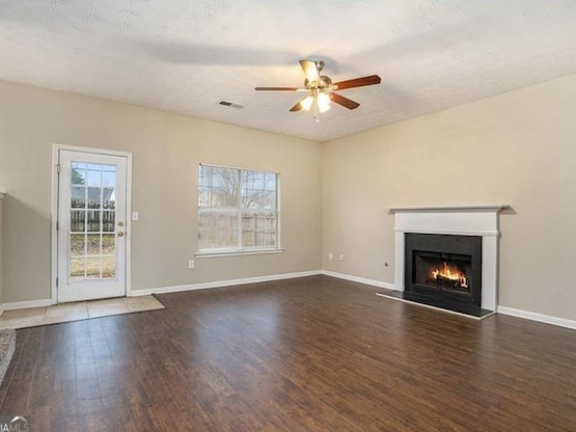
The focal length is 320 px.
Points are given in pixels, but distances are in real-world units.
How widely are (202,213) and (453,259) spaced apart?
400 centimetres

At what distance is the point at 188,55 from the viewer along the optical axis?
129 inches

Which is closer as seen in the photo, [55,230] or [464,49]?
[464,49]

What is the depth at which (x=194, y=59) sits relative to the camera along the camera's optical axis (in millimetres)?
3368

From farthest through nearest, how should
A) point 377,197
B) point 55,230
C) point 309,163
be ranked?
point 309,163
point 377,197
point 55,230

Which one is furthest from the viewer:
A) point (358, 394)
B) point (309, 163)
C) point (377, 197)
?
point (309, 163)

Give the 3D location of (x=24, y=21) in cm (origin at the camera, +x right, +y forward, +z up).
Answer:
(-223, 281, 165)

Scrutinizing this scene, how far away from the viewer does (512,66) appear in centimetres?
337

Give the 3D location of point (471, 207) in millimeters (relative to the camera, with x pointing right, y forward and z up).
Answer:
(2452, 4241, 118)

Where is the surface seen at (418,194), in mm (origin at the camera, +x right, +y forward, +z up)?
(2076, 5066, 338)

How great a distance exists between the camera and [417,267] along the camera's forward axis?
16.5 ft

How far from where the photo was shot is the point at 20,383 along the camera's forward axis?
2.34 meters

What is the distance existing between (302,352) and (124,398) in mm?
1403

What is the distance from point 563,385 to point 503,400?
0.58 metres

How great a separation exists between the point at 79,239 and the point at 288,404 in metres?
3.86

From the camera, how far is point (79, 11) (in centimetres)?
265

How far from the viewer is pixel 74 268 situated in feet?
14.7

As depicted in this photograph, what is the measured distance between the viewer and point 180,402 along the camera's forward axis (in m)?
2.11

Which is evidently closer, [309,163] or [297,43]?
[297,43]

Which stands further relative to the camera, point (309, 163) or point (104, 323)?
point (309, 163)

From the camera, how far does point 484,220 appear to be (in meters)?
4.19

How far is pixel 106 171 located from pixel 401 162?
452 centimetres

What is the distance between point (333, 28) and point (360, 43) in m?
0.35
